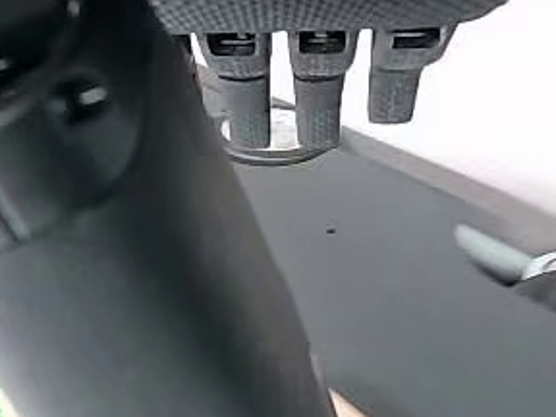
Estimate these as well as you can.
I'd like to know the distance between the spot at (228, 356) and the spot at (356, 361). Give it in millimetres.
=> 495 mm.
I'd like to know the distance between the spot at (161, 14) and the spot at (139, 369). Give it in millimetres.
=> 51 mm.
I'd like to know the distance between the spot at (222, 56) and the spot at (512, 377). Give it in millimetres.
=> 485 mm.
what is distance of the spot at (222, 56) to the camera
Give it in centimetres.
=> 13.2 cm.
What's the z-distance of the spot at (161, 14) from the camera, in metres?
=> 0.083 m.
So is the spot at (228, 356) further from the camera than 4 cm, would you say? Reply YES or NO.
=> YES.
